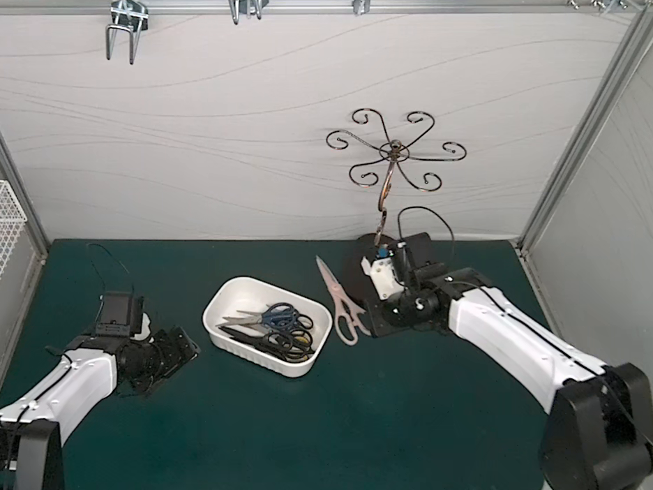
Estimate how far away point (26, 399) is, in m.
0.53
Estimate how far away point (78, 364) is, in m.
0.61
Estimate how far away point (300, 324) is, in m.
1.07
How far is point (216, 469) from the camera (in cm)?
89.8
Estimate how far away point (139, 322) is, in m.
0.79
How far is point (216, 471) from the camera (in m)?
0.90
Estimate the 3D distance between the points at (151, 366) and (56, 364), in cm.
20.6
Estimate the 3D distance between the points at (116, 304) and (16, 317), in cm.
54.9
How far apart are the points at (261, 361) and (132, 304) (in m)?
0.32
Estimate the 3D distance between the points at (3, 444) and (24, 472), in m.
0.06
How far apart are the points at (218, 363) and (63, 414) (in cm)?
52.5
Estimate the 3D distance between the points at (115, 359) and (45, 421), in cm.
17.1
